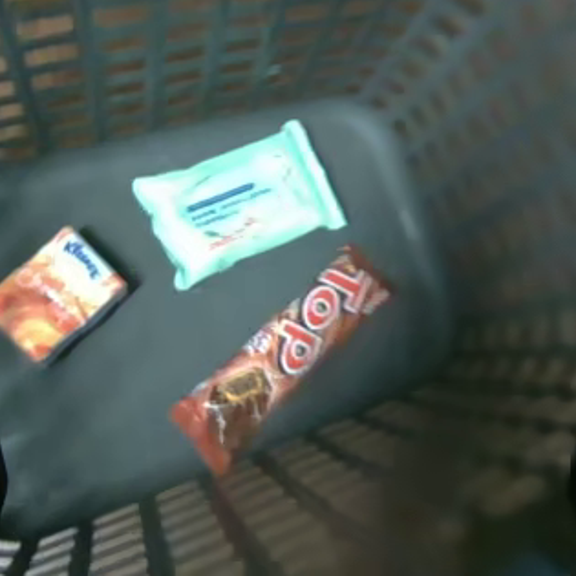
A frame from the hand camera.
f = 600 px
How wide is the tissue pack where the fingers would close on it?
A) 7.0 cm B) 14.0 cm C) 3.5 cm
A)
Estimate how far the chocolate bar @ (282,357) lies from the tissue pack @ (53,291) in the physical scene.
A) 15.1 cm B) 8.9 cm
A)
